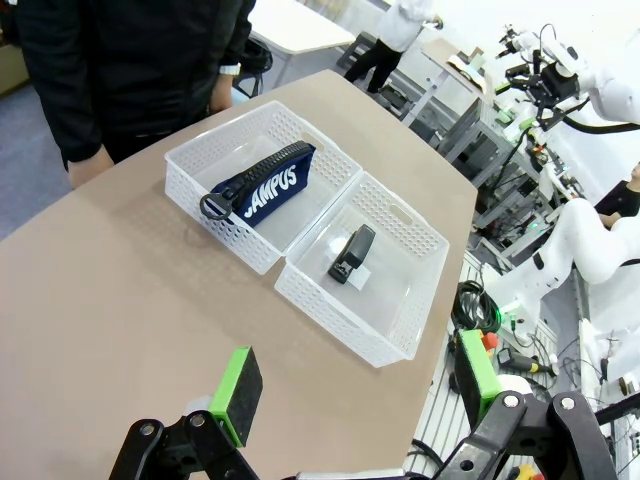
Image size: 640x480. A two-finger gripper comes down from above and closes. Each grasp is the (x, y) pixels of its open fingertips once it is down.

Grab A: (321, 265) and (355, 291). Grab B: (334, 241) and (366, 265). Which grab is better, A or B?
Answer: B

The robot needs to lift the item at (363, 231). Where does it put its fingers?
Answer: [[337, 246], [362, 267]]

